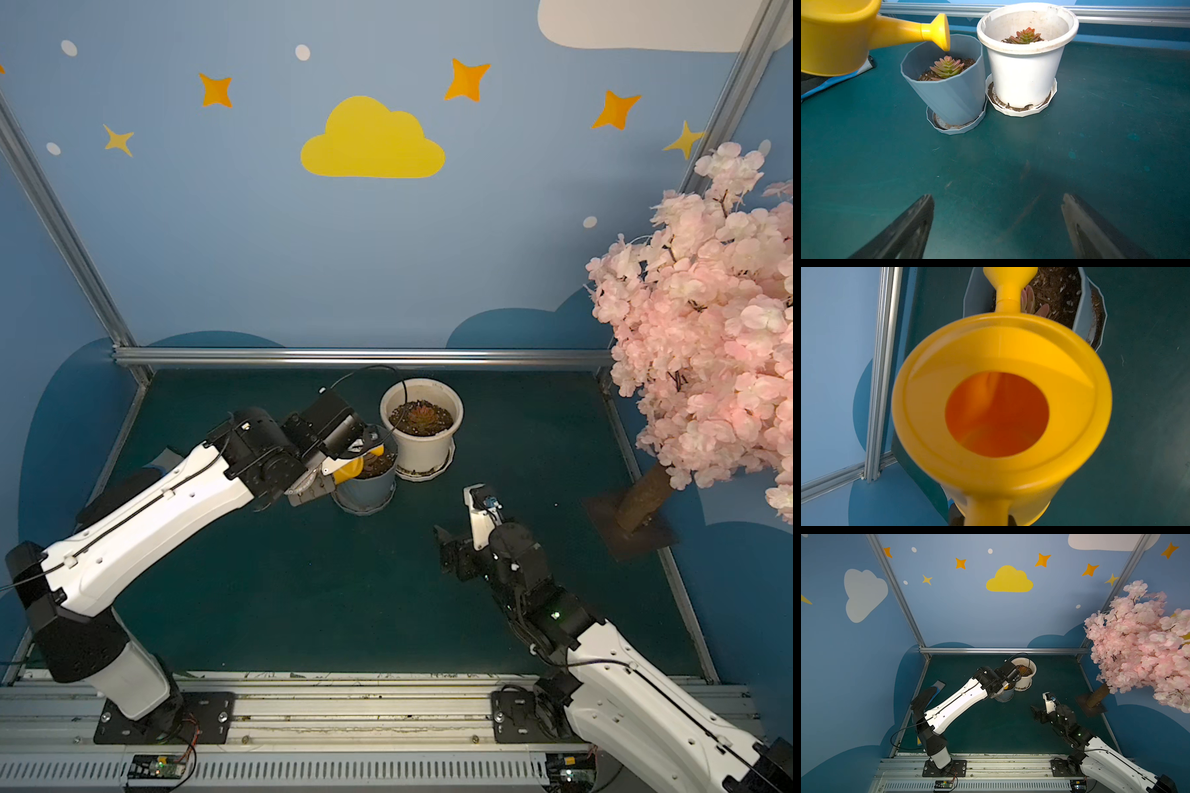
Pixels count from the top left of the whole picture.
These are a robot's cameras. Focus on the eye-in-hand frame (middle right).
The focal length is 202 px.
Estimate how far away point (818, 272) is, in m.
0.35
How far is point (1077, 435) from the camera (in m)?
0.07
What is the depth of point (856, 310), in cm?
42.1
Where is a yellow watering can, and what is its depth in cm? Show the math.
Position in the image: (982, 350)
Edges: (916, 347), (1077, 470)
Apparent size = sqrt((1077 - 916)^2 + (470 - 347)^2) = 203 px
Actual size: about 8.0 cm
Depth = focal length * actual size / apparent size = 202 * 8.0 / 203 = 8.0 cm
